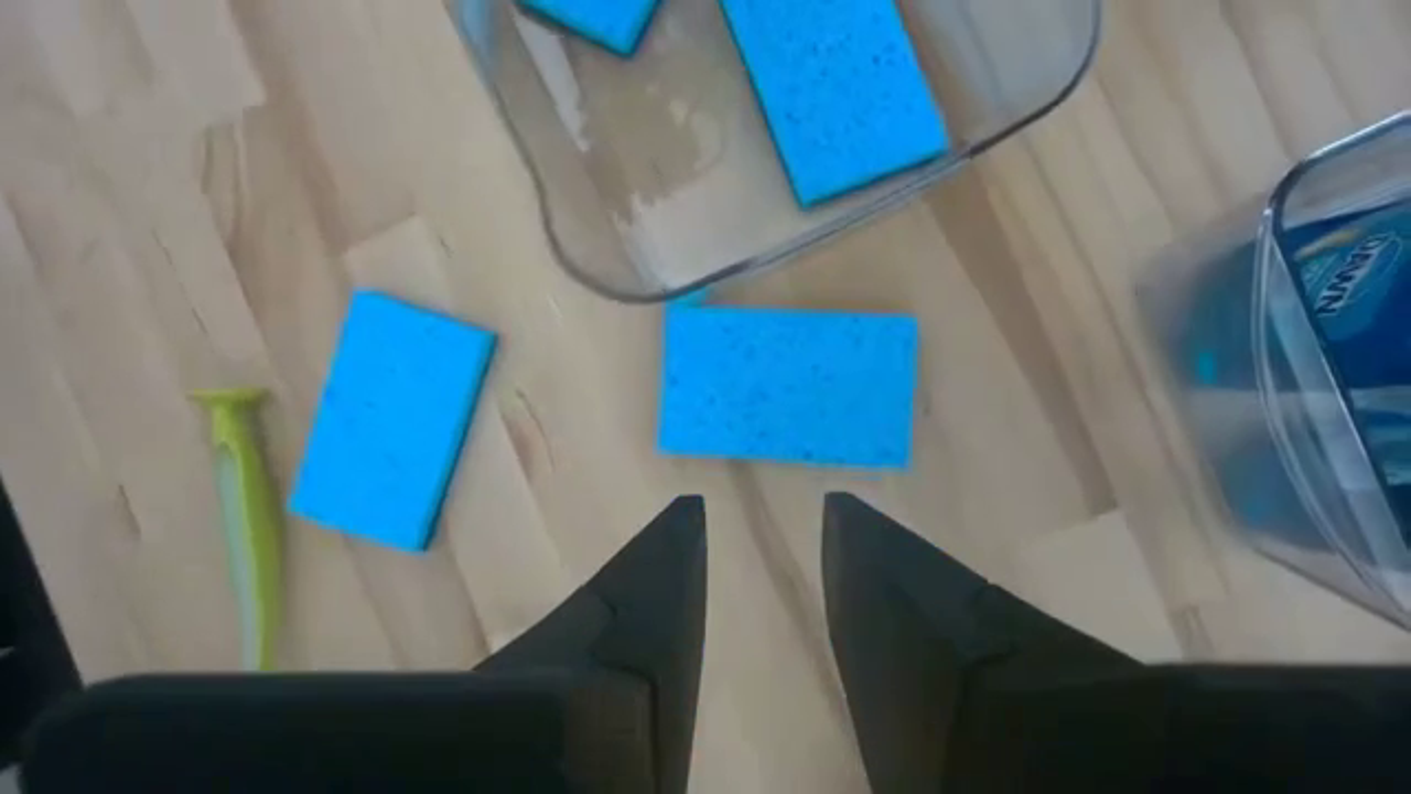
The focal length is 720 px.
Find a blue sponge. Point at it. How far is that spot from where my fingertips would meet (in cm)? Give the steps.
Where the fingertips would meet: pixel (769, 522), depth ≈ 10.9 cm
Blue sponge: pixel (413, 356), depth ≈ 30.6 cm
Ahead = object depth - fingertip depth = 30.6 - 10.9 = 19.7 cm
Right of the fingertips ≈ -13.4 cm
Down from the fingertips ≈ -3.8 cm
Straight-line distance = sqrt(ahead^2 + right^2 + down^2) = sqrt(19.7^2 + (-13.4)^2 + (-3.8)^2) = 24.1 cm
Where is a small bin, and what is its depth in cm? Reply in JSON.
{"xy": [673, 212], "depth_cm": 31.1}
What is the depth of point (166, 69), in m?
0.33
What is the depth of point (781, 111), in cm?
28.8
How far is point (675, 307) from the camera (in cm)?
29.6
